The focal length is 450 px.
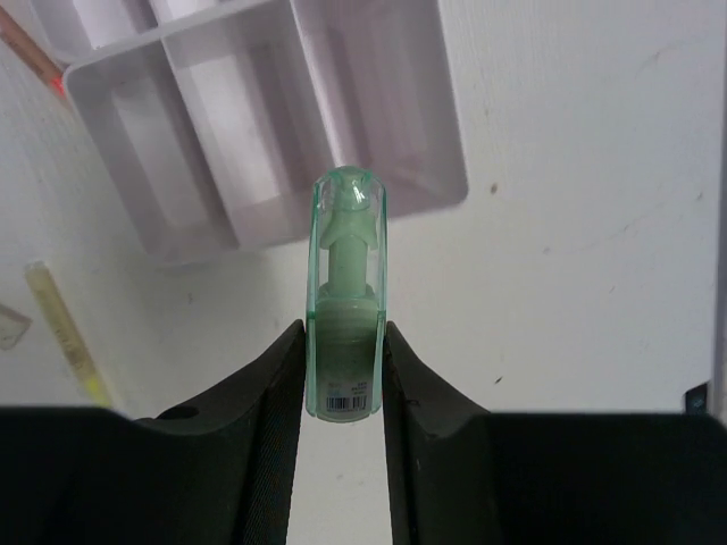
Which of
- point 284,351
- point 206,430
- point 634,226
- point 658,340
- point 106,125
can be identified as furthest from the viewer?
point 658,340

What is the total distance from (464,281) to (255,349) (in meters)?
0.17

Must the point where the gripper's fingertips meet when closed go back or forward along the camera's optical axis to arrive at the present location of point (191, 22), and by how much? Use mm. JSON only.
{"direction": "forward", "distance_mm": 22}

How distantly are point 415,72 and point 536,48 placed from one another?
0.17 m

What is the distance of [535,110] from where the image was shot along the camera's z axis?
12.75 inches

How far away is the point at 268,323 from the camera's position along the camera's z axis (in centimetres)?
32.1

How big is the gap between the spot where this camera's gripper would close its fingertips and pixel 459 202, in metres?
0.07

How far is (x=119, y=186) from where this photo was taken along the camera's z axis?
0.21m

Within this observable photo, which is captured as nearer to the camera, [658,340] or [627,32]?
[627,32]

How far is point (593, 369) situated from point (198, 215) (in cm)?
37.2

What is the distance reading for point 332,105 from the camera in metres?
0.28

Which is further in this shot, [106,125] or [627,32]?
[627,32]

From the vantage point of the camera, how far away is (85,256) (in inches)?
10.87

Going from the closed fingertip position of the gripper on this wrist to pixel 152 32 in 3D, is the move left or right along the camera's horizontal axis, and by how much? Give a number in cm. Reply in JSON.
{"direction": "left", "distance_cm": 7.8}

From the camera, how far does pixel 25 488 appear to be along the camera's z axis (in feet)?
0.10

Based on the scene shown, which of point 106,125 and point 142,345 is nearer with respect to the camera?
point 106,125

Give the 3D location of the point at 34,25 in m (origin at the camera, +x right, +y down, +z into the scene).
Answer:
(-0.175, -0.135, 0.234)

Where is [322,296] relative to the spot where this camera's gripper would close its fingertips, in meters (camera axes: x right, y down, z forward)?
(-0.006, -0.011, -0.017)

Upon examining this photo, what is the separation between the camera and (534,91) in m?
0.32

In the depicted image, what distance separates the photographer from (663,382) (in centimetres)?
44.9

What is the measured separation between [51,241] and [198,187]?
0.307 feet

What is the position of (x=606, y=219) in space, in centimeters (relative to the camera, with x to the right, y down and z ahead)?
(20.2, -5.0, 36.9)

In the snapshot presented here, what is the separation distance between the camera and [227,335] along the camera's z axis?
0.32 metres

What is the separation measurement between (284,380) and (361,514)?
1.177ft

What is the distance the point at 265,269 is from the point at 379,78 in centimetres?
14.7

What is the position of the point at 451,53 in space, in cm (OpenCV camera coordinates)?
(5.9, -15.1, 29.6)

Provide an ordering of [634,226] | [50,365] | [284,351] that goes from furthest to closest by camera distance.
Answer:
1. [634,226]
2. [50,365]
3. [284,351]
